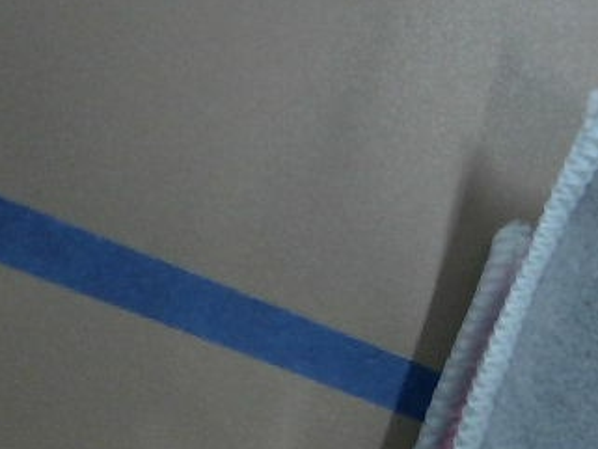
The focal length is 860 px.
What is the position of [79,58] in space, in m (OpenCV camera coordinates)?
(-0.038, -0.029, 0.151)

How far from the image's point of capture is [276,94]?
0.162 metres

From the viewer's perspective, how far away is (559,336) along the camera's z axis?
0.578ft

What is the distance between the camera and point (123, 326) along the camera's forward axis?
0.153 meters

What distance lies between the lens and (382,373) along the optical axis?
16.6 cm

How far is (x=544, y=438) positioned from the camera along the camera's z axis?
175 millimetres

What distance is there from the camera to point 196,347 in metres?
0.156

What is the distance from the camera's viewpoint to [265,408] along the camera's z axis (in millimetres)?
160

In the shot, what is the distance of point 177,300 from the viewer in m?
0.155

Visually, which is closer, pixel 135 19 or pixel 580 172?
pixel 135 19

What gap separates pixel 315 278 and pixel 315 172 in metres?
0.020

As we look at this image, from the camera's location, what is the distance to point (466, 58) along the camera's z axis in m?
0.173

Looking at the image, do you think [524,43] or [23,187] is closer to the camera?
[23,187]

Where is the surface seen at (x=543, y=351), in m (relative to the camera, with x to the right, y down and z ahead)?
(0.050, 0.026, 0.175)

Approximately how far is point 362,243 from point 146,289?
0.042 m

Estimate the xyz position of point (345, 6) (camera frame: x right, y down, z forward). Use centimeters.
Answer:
(0.9, -4.2, 16.6)

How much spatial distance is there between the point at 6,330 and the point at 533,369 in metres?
0.101

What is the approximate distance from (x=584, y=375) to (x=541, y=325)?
0.048 feet

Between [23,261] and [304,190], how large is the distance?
0.168ft
